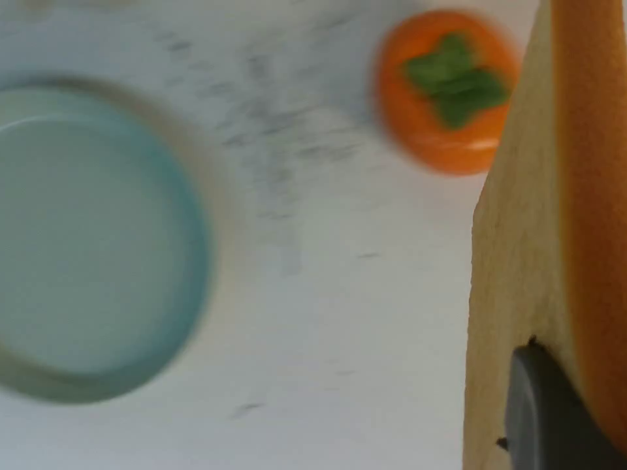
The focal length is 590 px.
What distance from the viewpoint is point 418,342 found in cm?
34.0

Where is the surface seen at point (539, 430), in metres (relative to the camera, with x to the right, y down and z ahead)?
(0.032, 0.027, 0.082)

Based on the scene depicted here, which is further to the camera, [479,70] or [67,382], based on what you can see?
[67,382]

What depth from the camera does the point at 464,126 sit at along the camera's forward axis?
0.301 m

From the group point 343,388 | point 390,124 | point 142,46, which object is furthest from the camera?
point 142,46

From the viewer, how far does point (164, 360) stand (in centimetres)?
34.8

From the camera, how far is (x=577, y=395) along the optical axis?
9.0 cm

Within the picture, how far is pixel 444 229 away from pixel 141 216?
7.13 inches

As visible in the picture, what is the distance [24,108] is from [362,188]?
209 millimetres

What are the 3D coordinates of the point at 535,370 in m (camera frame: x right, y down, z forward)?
(0.036, 0.022, 0.096)

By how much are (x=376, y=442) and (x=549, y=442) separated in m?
0.270

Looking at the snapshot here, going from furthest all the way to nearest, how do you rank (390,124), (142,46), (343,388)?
(142,46)
(343,388)
(390,124)

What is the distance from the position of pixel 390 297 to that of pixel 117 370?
0.542 ft

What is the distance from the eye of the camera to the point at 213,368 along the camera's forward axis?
0.352m

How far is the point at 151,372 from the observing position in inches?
13.60

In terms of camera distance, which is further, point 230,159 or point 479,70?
point 230,159

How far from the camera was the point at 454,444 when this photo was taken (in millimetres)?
329

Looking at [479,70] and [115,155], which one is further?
[115,155]

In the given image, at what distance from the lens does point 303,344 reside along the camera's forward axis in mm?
347

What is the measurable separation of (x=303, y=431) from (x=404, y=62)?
0.212 metres

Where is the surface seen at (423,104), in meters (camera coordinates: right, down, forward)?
(0.057, -0.067, 0.304)

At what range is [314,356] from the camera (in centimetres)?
34.6

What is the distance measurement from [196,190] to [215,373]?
0.110 m
